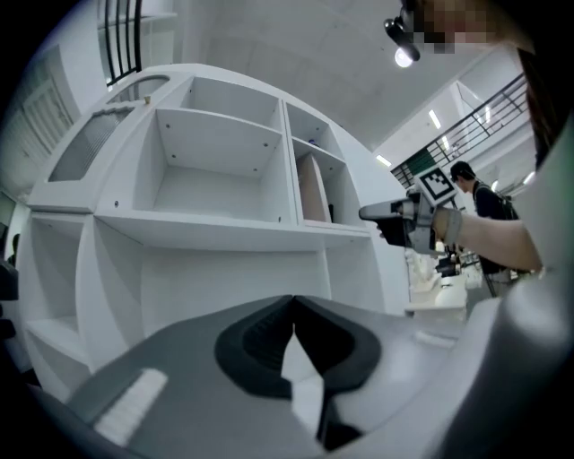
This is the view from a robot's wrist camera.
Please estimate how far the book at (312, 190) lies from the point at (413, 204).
around 28.5 cm
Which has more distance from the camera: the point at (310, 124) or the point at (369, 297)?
the point at (310, 124)
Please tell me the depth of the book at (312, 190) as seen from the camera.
around 42.0 cm
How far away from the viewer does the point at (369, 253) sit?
around 42.2 cm
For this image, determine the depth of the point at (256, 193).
around 56.3 cm
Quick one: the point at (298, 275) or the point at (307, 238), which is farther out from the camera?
the point at (298, 275)
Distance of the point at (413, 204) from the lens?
around 19.1 cm
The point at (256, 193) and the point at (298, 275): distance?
around 39.0 cm
